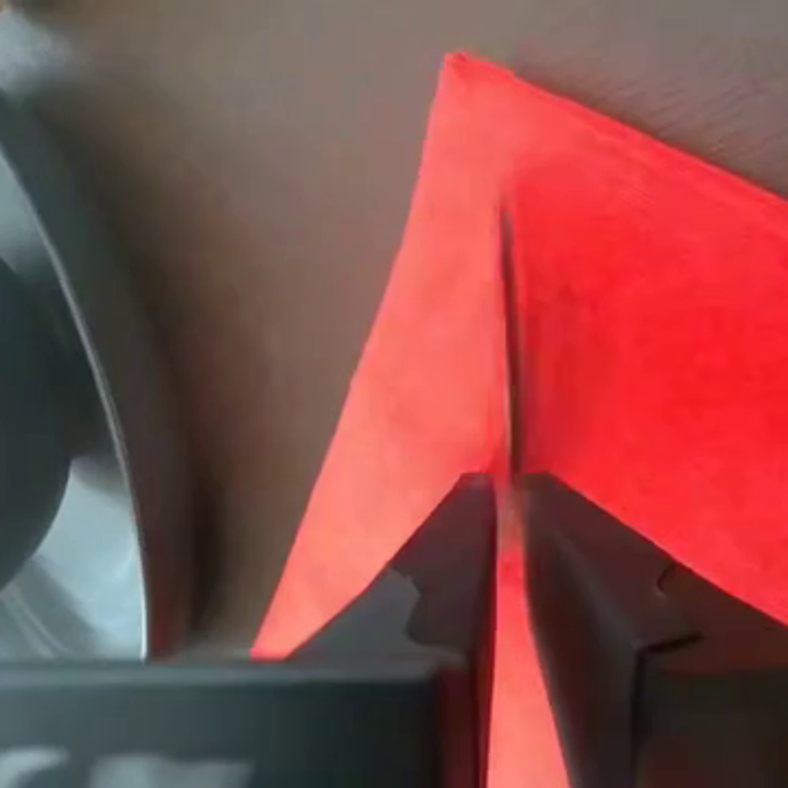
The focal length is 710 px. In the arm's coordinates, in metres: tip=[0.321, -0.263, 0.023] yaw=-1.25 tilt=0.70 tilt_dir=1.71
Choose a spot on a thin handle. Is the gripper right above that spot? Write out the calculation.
Thin handle: pixel (506, 349)
Spot straight below the gripper: (578, 478)
Offset right in the image ≈ -0.012 m
Offset up in the image ≈ 0.022 m
Image right, in the arm's axes = (cos(yaw), sin(yaw)) = (cos(-1.25), sin(-1.25)) = (0.315, -0.949)
Image up, in the arm's axes = (-sin(yaw), cos(yaw)) = (0.949, 0.315)
Move = offset right × image right + offset up × image up = -0.012 × (0.315, -0.949) + 0.022 × (0.949, 0.315) = (0.017, 0.018) m
Goal = tip + move = (0.321, -0.263) + (0.017, 0.018) = (0.338, -0.245) m
Length of the move = √(0.017² + 0.018²) = 0.025 m
Lined up (within 0.02 m)? 0.025 ≥ 0.02, so no
